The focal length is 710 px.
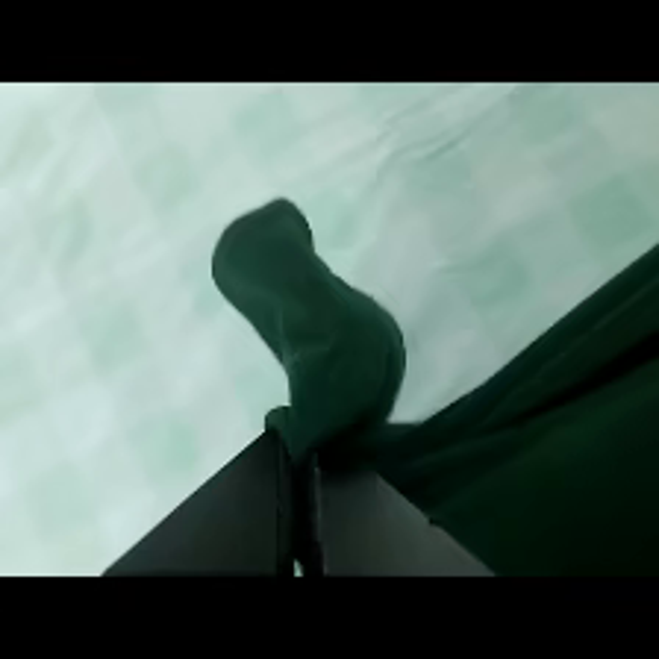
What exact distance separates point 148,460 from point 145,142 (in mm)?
212

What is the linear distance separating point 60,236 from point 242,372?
158 mm

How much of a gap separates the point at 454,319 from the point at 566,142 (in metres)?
0.127

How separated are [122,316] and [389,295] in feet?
0.573

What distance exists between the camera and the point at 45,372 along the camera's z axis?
1.532 ft

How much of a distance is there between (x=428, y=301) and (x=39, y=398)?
10.23 inches

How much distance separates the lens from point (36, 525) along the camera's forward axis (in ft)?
1.520

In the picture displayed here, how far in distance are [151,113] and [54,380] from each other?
0.627 feet

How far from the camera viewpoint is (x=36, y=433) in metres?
0.463

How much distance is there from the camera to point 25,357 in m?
0.470

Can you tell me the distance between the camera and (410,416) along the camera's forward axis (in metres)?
0.431

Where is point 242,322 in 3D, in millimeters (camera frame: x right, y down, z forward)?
(-41, -12, 451)

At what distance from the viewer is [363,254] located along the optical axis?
44.3cm

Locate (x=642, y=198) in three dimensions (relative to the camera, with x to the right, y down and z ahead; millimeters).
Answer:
(199, -85, 420)

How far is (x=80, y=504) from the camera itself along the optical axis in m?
0.455

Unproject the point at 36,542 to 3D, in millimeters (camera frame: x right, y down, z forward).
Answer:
(-177, 133, 463)

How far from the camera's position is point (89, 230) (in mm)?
474

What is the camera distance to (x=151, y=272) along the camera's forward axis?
0.464 metres
